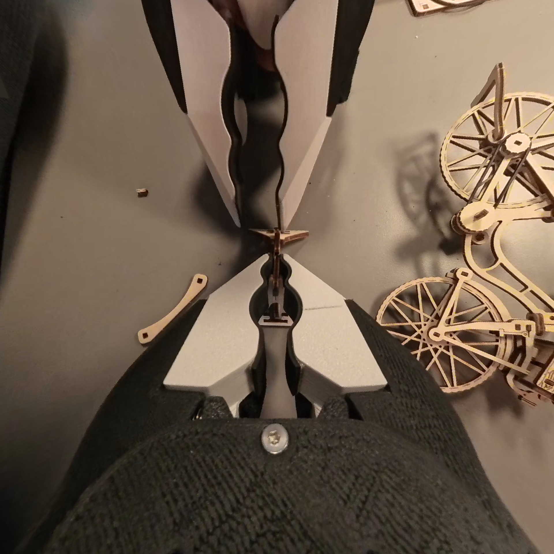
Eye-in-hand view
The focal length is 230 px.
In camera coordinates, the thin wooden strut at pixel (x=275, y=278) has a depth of thirteen centimetres.
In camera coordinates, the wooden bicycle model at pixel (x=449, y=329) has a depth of thirteen centimetres.
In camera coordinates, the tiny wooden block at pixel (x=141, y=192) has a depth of sixteen centimetres.
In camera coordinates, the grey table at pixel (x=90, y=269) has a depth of sixteen centimetres.
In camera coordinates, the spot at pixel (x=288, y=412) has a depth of fourteen centimetres.
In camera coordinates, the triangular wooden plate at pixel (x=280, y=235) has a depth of fourteen centimetres.
